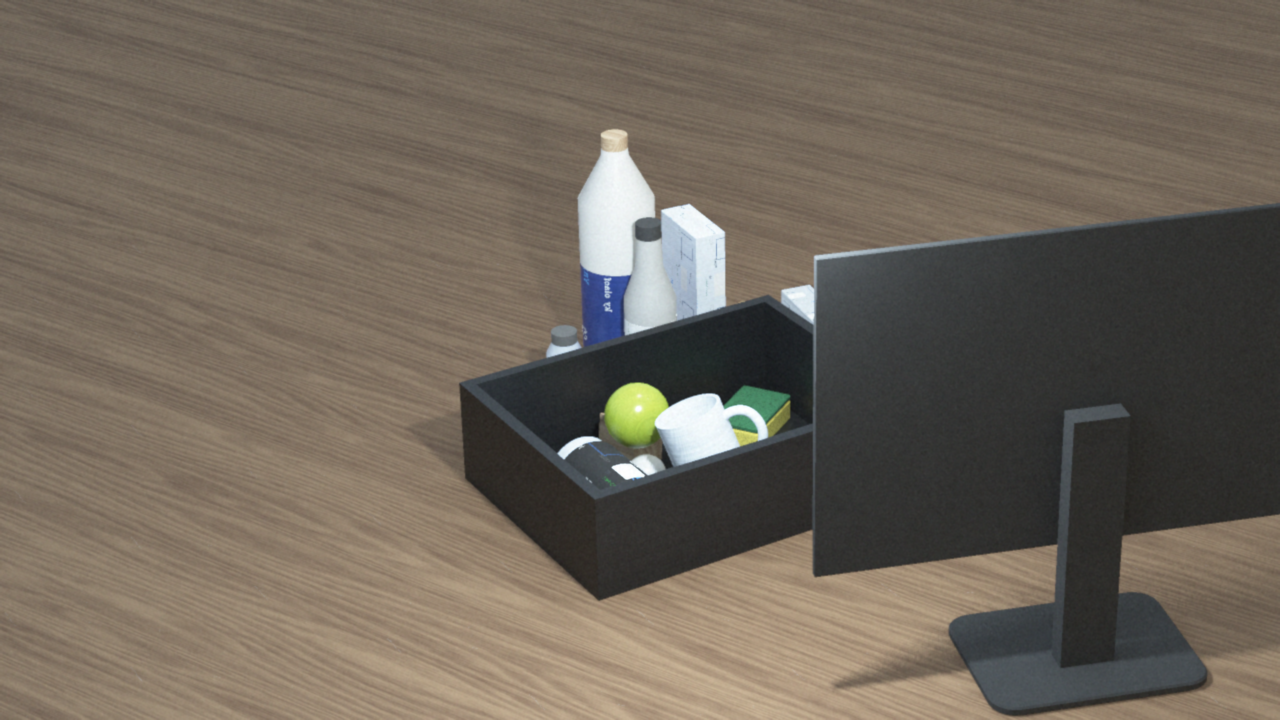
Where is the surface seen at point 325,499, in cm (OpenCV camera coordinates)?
(-34.4, 15.3, 293.5)

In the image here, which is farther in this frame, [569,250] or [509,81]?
[509,81]

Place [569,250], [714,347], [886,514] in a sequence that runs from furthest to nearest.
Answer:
[569,250] > [714,347] > [886,514]

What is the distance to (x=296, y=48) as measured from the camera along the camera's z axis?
418.8 cm

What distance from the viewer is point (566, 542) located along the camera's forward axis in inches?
109.07

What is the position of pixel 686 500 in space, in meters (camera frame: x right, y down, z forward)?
(0.048, 0.144, 2.745)

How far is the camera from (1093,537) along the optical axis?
2.53 m

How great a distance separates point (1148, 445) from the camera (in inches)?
99.51

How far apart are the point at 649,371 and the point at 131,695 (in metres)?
0.73

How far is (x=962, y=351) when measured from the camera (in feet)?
8.00

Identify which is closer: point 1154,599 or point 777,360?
point 1154,599

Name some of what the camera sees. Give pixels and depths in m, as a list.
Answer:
- monitor [1050, 426]: 2.495 m

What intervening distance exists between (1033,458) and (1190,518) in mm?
185

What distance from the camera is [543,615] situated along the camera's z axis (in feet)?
8.91

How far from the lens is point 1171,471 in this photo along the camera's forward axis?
8.355ft

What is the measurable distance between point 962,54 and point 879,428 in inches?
68.59

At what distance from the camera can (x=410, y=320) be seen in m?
3.32

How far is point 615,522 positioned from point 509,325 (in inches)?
25.45
